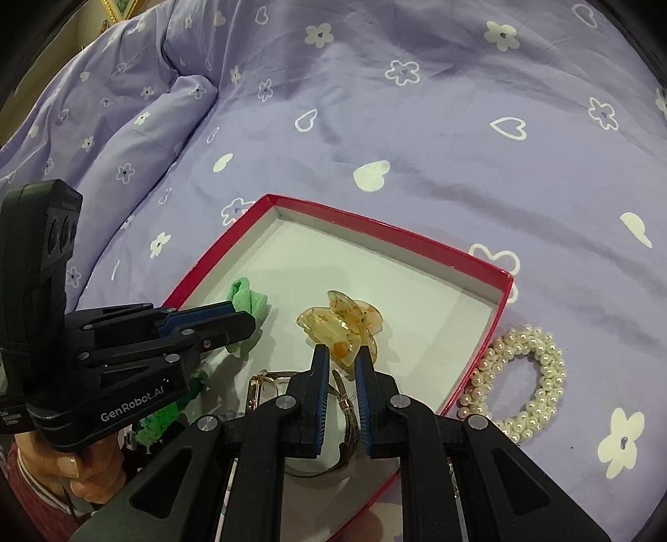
Which sits further from the lens, the gold-toned watch located at (345, 407) or the spot at pixel (262, 409)? Reply in plain English. It would be the gold-toned watch located at (345, 407).
Of the spot at pixel (457, 283) and the pearl scrunchie located at (530, 383), which one is farther from the camera? Reply in plain English. Probably the spot at pixel (457, 283).
what's the real distance the gold-toned watch located at (345, 407) to the pearl scrunchie located at (530, 383)
Reply in plain English. About 3.8 inches, straight-line.
So how far away from us is the spot at pixel (227, 267) in this picture? Reply in plain English. It's roughly 8.6 inches from the lens.
distance from camera to the spot at pixel (467, 138)? Reply in plain English. Around 7.0 inches.
I'm trying to tell which is farther from the camera, the spot at pixel (254, 218) or the spot at pixel (247, 337). Reply in plain English. My answer is the spot at pixel (254, 218).
